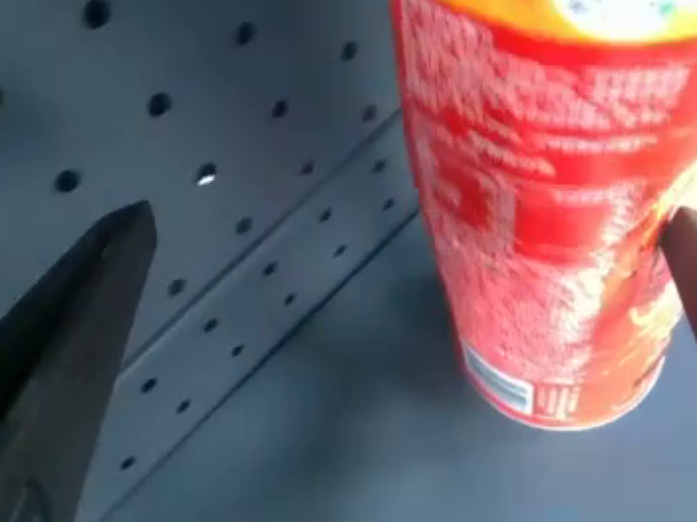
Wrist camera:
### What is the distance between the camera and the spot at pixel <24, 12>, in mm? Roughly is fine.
106

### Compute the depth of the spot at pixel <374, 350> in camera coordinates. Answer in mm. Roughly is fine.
227

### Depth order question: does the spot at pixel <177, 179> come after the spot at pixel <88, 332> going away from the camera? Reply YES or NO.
YES.

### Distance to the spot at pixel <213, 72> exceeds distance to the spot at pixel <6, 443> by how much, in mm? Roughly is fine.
65

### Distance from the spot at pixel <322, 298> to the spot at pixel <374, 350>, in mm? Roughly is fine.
26

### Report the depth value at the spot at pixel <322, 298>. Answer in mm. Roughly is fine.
234

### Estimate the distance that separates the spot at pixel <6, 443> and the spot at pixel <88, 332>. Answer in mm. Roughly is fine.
24

